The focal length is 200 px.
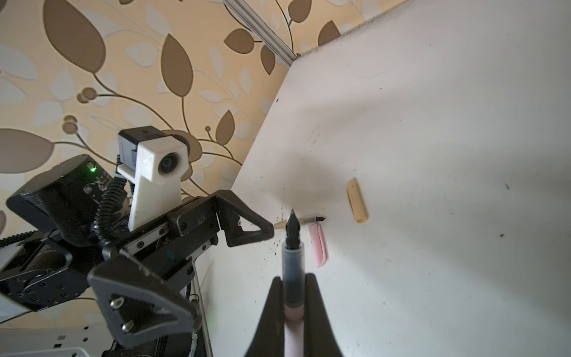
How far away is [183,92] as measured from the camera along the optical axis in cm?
60.2

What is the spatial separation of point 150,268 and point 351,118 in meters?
0.333

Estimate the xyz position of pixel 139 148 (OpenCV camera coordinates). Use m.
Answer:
(-0.119, -0.018, 0.155)

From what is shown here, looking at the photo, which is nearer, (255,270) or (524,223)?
(524,223)

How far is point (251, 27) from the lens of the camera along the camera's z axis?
2.169 ft

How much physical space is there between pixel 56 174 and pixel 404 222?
0.348 m

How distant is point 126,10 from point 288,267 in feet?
2.400

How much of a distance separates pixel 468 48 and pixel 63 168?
1.518 feet

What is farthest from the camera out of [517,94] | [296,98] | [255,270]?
[296,98]

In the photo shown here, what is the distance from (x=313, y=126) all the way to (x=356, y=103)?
0.339ft

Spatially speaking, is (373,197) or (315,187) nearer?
(373,197)

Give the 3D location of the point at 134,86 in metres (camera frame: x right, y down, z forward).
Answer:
(-0.429, -0.220, 0.540)

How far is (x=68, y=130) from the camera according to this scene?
0.491 metres

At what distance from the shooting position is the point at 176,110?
0.598 metres

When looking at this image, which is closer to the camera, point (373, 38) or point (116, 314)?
point (116, 314)

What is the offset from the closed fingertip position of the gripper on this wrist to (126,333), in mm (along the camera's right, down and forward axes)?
(-121, 59, 51)

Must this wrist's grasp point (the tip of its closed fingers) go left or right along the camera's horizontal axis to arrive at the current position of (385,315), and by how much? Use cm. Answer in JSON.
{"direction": "right", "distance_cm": 9.2}

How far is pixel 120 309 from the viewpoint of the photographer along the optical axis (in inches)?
5.58

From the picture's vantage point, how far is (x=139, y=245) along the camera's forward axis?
175 millimetres

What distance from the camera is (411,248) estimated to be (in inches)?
7.96

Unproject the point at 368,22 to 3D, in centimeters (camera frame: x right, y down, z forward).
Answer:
(16.6, -30.7, 43.5)

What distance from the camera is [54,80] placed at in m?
0.466

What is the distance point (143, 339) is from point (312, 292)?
153mm

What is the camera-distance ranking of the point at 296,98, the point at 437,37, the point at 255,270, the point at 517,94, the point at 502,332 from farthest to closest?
the point at 296,98 → the point at 255,270 → the point at 437,37 → the point at 517,94 → the point at 502,332

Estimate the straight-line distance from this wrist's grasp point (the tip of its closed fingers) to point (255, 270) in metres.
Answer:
0.318

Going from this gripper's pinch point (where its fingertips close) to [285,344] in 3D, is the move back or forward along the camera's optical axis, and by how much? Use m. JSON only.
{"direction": "back", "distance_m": 0.032}

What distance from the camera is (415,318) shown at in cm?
17.9
